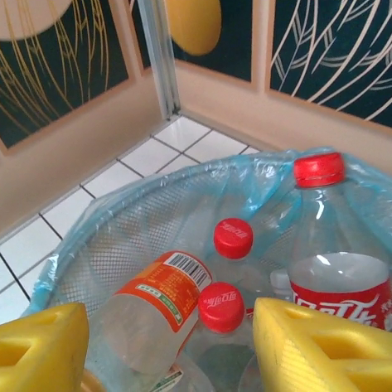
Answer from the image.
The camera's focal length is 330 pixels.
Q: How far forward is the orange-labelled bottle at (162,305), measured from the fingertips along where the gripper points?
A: 8.5 centimeters
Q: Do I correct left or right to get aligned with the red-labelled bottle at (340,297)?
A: Right
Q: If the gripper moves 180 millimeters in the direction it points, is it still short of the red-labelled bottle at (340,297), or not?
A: No
